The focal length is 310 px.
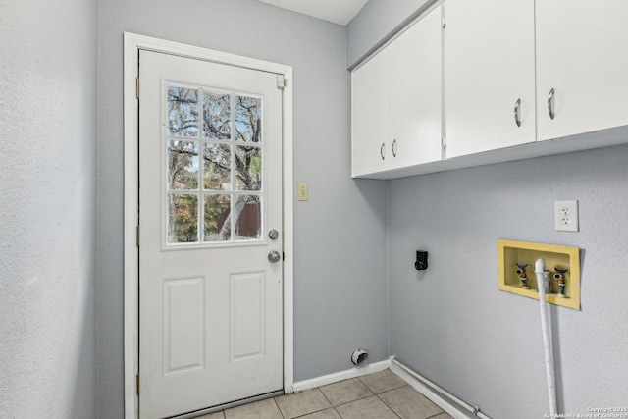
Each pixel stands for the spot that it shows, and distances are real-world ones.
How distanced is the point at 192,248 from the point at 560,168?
180cm

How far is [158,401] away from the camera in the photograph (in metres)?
1.66

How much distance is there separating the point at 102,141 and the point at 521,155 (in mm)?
1973

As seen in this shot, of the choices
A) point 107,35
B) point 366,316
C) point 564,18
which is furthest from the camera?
point 366,316

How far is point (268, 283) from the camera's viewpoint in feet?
6.30

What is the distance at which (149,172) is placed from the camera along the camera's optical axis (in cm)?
166

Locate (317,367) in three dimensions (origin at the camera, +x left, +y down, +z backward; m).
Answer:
(-0.02, 1.05, -2.05)

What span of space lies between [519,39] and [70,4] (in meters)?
1.57

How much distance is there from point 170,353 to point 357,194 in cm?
150

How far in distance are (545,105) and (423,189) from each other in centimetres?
97

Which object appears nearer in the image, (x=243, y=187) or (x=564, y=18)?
(x=564, y=18)

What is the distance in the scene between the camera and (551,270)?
51.7 inches

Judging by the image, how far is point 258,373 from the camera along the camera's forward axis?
1.88 m

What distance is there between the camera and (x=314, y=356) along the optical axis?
2.05 m

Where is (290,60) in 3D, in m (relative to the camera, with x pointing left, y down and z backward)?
(0.15, -0.97, -2.00)

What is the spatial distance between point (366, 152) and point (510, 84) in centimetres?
96

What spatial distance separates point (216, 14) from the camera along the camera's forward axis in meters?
1.81

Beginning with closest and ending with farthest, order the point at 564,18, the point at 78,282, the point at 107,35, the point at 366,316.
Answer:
the point at 564,18 → the point at 78,282 → the point at 107,35 → the point at 366,316

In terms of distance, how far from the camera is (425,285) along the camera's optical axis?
1.95m

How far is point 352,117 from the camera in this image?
84.7 inches

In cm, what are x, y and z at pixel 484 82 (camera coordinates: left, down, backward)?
(-68, -50, -123)

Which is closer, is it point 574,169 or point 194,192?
point 574,169
